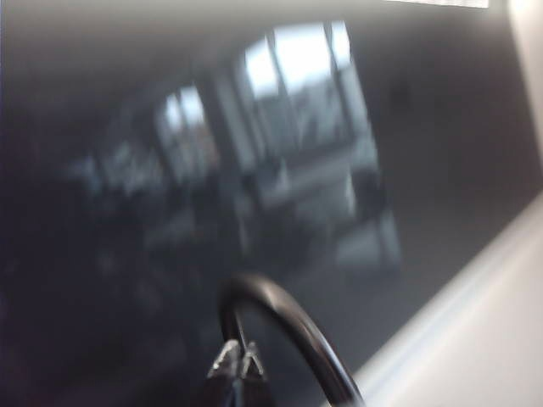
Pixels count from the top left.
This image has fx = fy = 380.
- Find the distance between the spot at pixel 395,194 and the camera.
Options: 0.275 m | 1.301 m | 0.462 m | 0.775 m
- 0.775 m
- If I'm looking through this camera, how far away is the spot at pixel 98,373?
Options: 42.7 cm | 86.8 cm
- 42.7 cm
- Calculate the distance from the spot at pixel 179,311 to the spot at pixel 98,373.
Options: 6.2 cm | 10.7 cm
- 10.7 cm
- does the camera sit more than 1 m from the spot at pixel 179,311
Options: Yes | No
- No
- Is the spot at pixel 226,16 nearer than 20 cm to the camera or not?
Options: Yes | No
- No
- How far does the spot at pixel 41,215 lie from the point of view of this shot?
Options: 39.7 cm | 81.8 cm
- 39.7 cm
